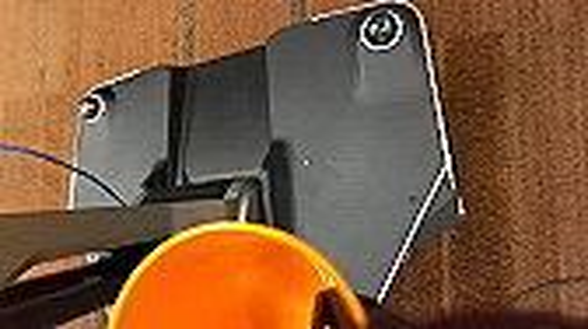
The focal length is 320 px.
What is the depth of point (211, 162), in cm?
52.3
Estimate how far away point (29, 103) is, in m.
1.085
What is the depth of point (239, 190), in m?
0.419
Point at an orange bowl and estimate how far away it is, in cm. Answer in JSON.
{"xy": [229, 281], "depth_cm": 15.9}
